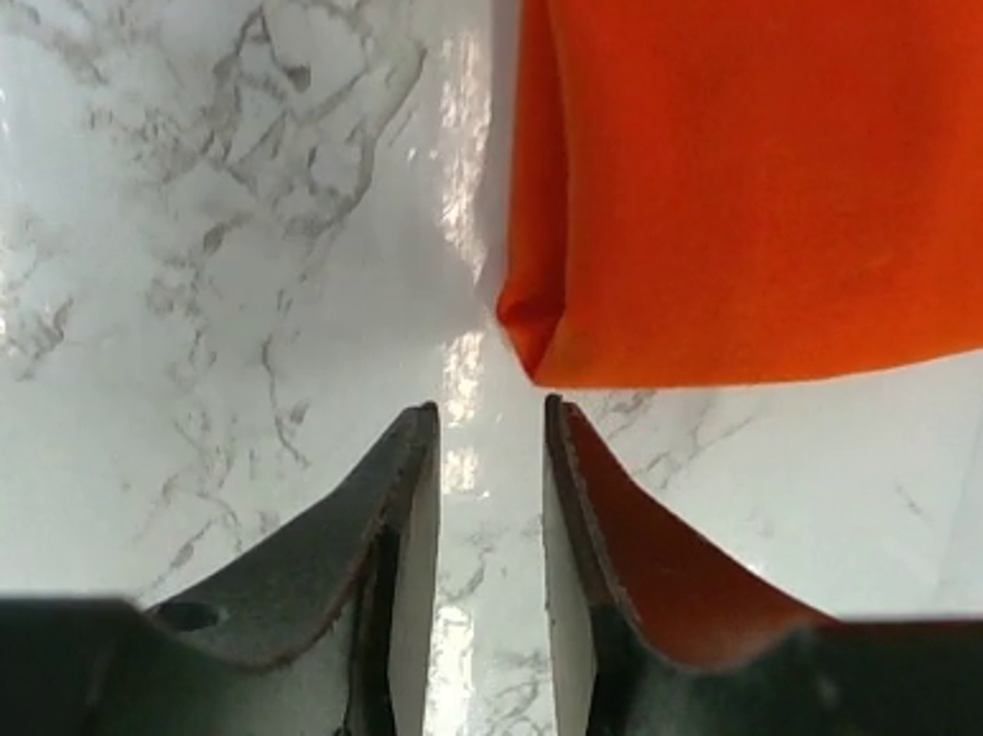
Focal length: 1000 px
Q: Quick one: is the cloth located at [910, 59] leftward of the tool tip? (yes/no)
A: no
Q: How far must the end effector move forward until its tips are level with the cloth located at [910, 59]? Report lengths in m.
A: 0.037 meters
